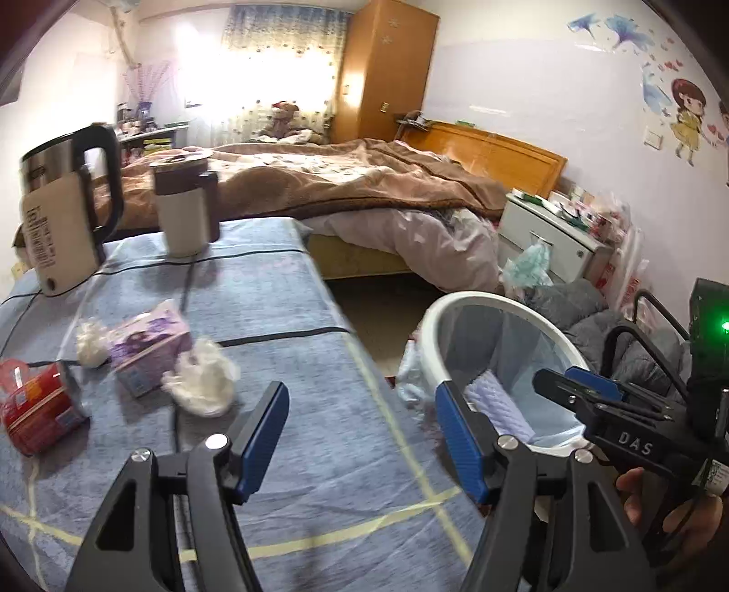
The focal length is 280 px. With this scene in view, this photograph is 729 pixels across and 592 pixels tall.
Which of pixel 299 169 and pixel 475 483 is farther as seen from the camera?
pixel 299 169

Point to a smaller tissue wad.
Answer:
(91,342)

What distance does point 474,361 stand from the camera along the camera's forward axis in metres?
0.402

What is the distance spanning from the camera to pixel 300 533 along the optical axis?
4.70 inches

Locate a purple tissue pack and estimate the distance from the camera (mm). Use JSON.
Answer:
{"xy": [146, 346], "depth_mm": 159}

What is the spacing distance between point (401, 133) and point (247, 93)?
5.061 ft

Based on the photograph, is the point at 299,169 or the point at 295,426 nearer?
the point at 295,426

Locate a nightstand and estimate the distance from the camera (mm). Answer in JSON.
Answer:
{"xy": [547, 232], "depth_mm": 744}

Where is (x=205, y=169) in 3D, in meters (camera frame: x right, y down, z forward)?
(-0.195, -0.181, 0.279)

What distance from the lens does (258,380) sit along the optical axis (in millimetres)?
200

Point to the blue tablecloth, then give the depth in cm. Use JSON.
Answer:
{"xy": [319, 456], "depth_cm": 16.2}

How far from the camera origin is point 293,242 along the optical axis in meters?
0.393

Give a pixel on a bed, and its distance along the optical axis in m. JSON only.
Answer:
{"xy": [365, 182], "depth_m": 0.823}

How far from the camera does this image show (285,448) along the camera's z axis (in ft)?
0.532

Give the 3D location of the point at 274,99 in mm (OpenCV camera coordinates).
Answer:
(-828, -2061, 2019)

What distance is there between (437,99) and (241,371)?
7.773 ft

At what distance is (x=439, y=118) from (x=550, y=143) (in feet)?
3.338

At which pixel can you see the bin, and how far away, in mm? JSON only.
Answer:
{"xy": [438, 319], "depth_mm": 295}

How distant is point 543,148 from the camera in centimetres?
104.1

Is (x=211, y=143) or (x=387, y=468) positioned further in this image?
(x=211, y=143)

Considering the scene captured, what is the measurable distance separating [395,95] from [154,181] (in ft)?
7.322

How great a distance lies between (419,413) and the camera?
263 mm

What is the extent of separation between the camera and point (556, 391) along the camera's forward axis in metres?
0.140
